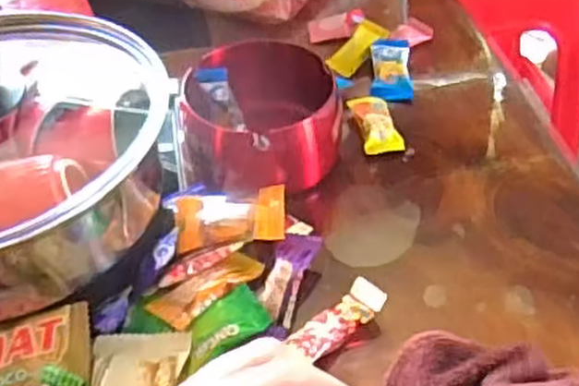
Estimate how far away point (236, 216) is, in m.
0.368
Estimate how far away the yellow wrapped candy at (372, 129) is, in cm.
44.7
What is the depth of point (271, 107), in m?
0.381
